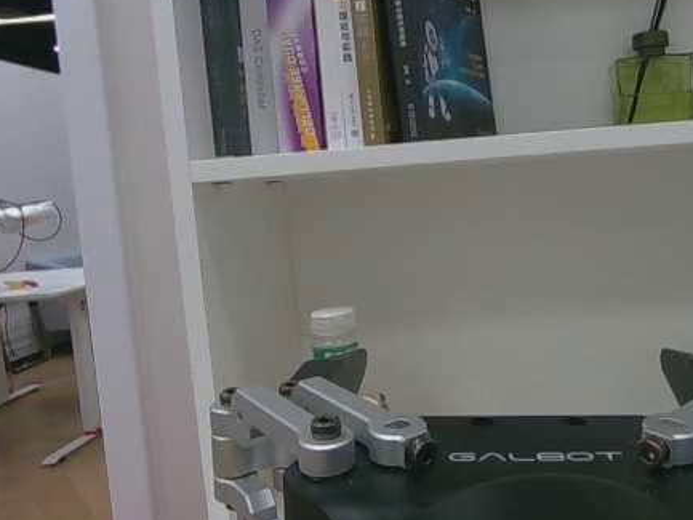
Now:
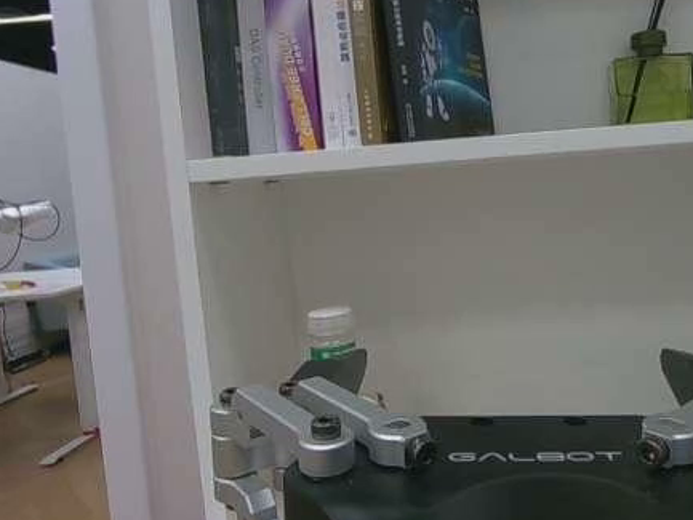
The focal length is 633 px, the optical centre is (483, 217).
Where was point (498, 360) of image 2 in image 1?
[500, 360]
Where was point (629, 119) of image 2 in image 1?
[631, 119]
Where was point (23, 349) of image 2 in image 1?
[24, 349]
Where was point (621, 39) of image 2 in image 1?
[623, 39]
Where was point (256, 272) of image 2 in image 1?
[259, 272]
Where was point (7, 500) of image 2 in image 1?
[8, 499]
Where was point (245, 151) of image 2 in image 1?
[248, 151]
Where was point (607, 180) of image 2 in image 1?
[609, 180]
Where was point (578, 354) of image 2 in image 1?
[580, 354]
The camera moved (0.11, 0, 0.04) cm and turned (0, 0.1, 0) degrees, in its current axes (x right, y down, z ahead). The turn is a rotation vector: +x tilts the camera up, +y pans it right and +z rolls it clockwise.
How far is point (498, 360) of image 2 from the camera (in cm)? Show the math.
Match in image 1: (500, 360)
Lens distortion: small
With the camera's turn undone = (500, 360) rotated by (0, -0.1, 0) degrees = (499, 360)
Shift in x = 499 - 498 = 1 px, too small to triangulate
Estimated depth ≈ 76.8 cm
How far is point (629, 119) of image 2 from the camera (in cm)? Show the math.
Match in image 1: (631, 119)
Lens distortion: small
With the camera's turn undone = (631, 119) rotated by (0, -0.1, 0) degrees = (630, 119)
Shift in x = 630 - 629 = 1 px, too small to triangulate
Estimated depth ≈ 69.0 cm
